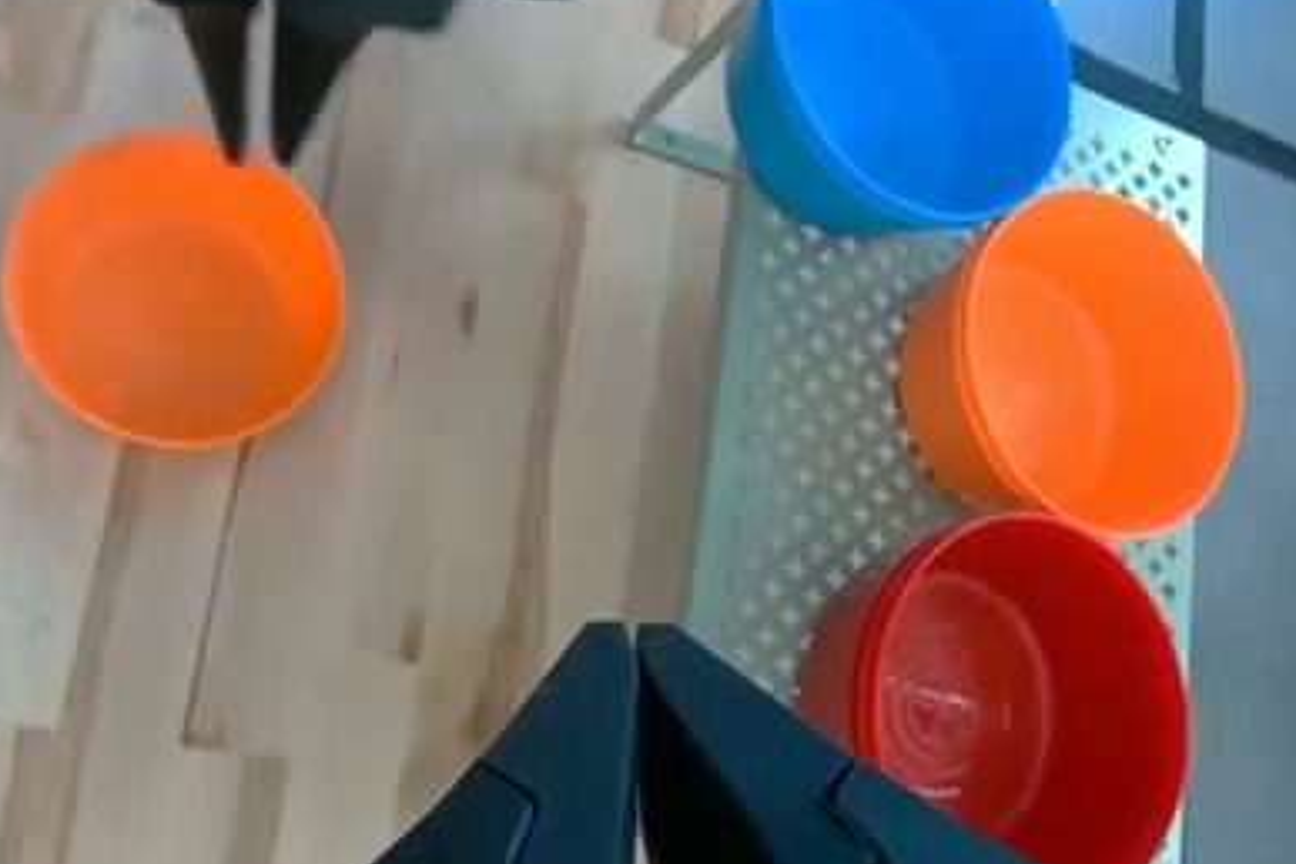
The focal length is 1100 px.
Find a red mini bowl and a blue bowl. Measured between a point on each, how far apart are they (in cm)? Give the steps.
Red mini bowl: pixel (996, 674), depth ≈ 37.7 cm
Blue bowl: pixel (899, 88), depth ≈ 39.4 cm
Gap in the image plane ≈ 21.1 cm
Depth gap = 39.4 − 37.7 = 1.7 cm
Distance = √(gap in the image plane² + depth gap²) = √(21.1² + 1.7²) = 21.2 cm
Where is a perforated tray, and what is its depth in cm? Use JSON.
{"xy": [822, 500], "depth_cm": 37.7}
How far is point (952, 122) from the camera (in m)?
0.392
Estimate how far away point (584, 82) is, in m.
0.525
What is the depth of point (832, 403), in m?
0.386
